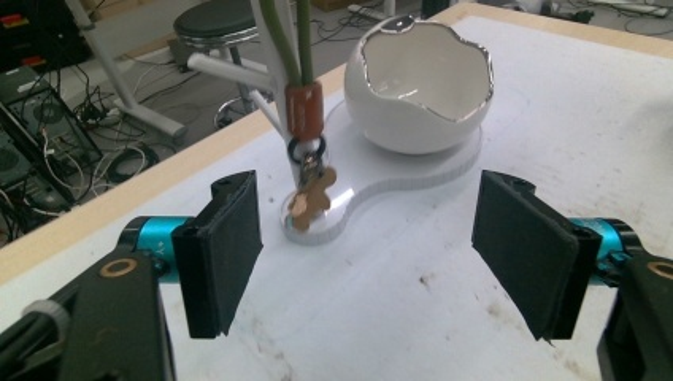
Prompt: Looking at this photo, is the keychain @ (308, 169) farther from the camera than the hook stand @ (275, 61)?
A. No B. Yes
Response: B

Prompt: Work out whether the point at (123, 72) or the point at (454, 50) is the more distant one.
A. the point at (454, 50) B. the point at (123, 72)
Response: B

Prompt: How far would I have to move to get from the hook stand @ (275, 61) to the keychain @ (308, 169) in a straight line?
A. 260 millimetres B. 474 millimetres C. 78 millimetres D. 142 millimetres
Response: C

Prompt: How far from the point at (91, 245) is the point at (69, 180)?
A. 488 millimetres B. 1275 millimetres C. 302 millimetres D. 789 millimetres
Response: B

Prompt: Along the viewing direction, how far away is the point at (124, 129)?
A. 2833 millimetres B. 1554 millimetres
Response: B

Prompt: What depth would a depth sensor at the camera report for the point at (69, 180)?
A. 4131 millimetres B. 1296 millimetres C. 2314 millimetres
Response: B

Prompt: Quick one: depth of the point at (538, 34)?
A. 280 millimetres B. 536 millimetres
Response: B

